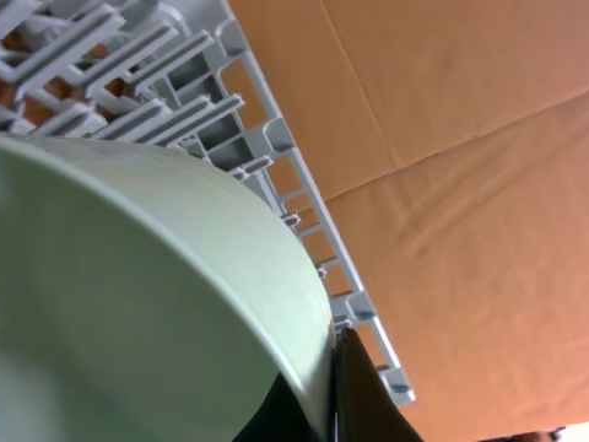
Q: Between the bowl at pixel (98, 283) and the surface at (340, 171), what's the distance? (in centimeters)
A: 37.3 cm
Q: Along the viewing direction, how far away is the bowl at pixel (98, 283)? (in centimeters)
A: 12.5 cm
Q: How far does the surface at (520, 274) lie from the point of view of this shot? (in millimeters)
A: 452 mm
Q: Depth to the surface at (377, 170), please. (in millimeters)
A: 459 mm
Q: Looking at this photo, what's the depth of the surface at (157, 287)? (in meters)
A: 0.121 m
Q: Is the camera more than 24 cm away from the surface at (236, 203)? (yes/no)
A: no
